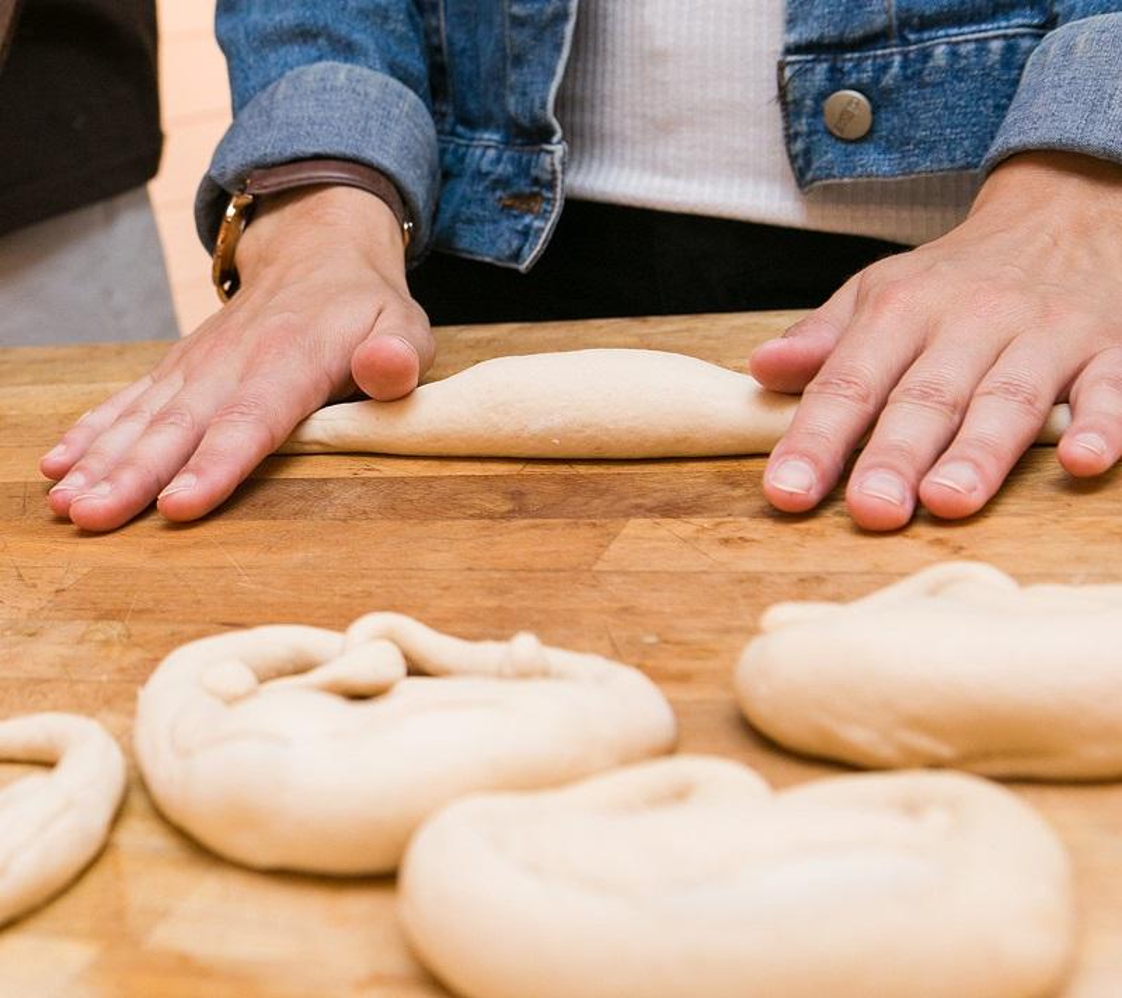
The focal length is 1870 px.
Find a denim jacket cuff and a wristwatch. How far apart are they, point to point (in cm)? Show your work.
Denim jacket cuff: pixel (330, 132), depth ≈ 61.4 cm
Wristwatch: pixel (292, 182), depth ≈ 61.7 cm
Difference across the image ≈ 2.1 cm
Depth difference = 61.7 - 61.4 = 0.3 cm
Total distance = √(difference across the image² + depth difference²) = √(2.1² + 0.3²) = 2.1 cm
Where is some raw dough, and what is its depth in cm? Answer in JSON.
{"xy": [572, 411], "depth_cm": 52.4}
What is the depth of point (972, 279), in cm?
50.7
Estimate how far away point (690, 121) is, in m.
0.62
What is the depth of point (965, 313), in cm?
50.0
